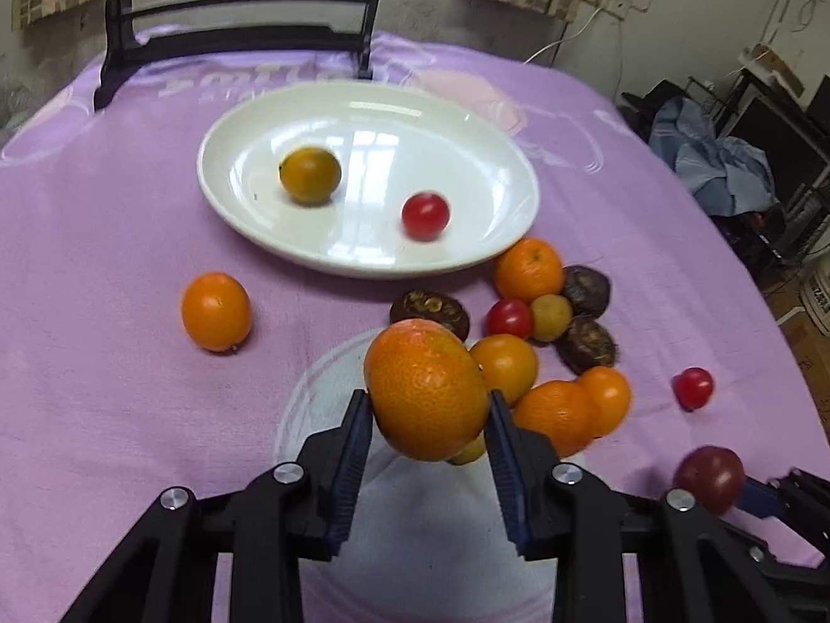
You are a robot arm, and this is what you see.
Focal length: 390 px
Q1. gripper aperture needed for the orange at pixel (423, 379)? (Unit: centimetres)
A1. Close to 3.2 cm.

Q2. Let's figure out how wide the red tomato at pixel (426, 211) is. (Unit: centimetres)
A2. It's about 3.0 cm across.

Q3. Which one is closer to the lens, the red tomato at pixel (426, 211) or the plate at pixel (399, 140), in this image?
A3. Pretty sure it's the red tomato.

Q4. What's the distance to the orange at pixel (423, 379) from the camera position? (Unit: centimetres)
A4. Maybe 9.9 cm.

